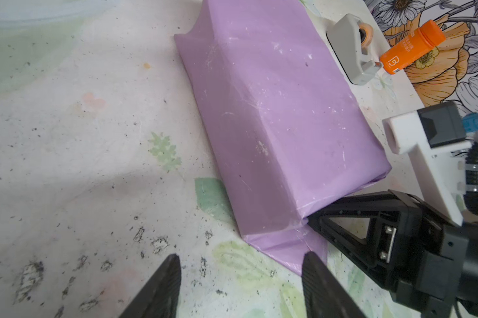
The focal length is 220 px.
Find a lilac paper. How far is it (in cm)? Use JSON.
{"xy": [297, 147], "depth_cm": 15.5}
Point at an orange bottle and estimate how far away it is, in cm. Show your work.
Position in the image: (426, 37)
Opposite edges: (404, 37), (418, 58)
Span in pixels = √((418 - 404)² + (58 - 37)²) = 25 px
Physical span ≈ 5.2 cm
Distance from the camera = focal length × physical span / span in pixels = 220 × 5.2 / 25 = 45.8 cm
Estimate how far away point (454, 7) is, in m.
0.56
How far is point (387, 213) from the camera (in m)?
0.18
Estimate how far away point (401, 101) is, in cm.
49.6
